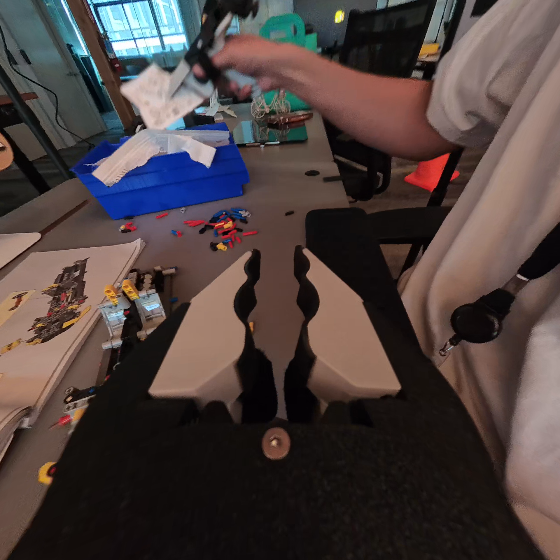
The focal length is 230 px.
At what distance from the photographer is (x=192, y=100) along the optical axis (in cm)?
41.9

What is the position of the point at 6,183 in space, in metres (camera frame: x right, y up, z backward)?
(-3.320, 1.175, -2.856)

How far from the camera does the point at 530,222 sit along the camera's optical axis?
6.90 inches

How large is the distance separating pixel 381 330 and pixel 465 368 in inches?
7.18

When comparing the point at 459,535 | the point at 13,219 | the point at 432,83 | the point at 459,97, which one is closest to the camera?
the point at 459,535

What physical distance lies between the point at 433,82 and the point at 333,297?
0.44m

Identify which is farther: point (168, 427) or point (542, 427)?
point (542, 427)

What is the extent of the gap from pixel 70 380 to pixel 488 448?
1.200ft

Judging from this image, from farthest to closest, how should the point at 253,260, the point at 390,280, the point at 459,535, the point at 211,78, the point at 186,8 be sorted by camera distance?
the point at 186,8
the point at 211,78
the point at 390,280
the point at 253,260
the point at 459,535

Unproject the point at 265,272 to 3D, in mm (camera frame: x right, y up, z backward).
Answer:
(-20, 10, -322)

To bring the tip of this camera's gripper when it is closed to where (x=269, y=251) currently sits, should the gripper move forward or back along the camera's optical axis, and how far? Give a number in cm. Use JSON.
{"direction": "forward", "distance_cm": 20.2}

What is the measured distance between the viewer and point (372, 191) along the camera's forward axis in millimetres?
1057

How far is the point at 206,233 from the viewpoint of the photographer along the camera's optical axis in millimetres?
406

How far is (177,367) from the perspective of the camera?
7.0cm

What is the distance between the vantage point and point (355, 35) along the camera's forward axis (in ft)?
3.40

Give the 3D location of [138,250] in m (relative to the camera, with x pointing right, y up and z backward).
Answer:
(-0.226, 0.048, -0.375)

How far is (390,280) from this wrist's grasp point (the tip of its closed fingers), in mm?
171

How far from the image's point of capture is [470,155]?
2351mm

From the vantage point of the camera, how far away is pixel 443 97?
30.6 cm

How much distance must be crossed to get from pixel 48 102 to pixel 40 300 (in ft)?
18.34

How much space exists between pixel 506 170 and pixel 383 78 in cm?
29.3

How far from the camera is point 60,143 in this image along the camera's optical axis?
3.90 metres

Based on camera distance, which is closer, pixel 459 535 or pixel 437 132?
pixel 459 535

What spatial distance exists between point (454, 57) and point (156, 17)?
7328 mm

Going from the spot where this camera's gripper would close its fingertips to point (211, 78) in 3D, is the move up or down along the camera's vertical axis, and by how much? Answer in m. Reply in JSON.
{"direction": "up", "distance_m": 0.328}

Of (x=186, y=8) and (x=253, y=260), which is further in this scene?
(x=186, y=8)

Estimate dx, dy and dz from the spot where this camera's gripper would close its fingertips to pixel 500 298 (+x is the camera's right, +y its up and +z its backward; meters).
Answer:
(0.164, -0.028, -0.022)
